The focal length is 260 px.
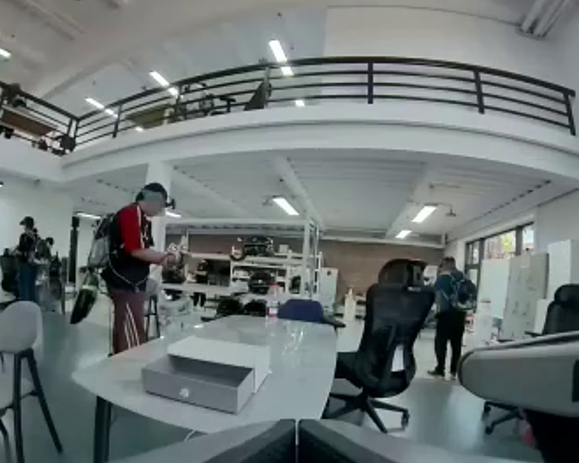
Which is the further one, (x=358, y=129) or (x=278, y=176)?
(x=278, y=176)

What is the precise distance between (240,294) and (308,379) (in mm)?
2496

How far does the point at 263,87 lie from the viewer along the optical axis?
343.8cm

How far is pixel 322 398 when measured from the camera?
53.7cm

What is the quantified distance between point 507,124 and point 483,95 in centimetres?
55.3

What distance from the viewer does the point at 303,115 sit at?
2.913 metres

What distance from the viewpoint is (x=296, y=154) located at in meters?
3.159

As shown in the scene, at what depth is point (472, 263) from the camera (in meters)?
4.981

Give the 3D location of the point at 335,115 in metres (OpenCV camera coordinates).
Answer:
(0.480, -1.258, 2.823)

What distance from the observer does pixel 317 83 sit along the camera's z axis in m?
3.279

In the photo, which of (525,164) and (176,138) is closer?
(525,164)

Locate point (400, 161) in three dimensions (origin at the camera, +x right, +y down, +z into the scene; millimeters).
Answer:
(1466, -983, 3460)

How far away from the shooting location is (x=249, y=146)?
313.2 cm

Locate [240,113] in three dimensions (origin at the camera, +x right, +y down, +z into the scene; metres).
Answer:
(-0.574, -1.415, 3.125)

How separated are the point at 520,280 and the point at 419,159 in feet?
7.337

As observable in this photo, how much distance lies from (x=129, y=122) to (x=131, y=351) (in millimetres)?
4697

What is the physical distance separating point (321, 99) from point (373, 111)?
0.800 m

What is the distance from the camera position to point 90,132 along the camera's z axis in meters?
4.366

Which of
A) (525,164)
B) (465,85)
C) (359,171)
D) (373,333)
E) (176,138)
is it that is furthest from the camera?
(359,171)

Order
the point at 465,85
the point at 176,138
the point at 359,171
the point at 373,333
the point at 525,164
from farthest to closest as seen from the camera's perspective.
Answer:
the point at 359,171, the point at 176,138, the point at 465,85, the point at 525,164, the point at 373,333

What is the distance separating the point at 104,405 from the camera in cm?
54.2

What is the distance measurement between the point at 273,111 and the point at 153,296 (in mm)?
2556

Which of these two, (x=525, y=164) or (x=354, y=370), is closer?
(x=354, y=370)
